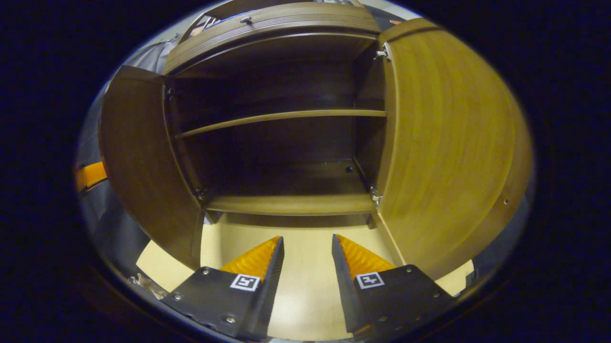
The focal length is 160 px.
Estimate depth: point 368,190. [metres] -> 0.450 metres
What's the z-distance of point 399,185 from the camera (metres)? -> 0.248 metres
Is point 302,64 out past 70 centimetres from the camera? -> no
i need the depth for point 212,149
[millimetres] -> 458 millimetres
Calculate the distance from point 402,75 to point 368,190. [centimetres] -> 38.0 centimetres
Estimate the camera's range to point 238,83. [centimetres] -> 46.9 centimetres
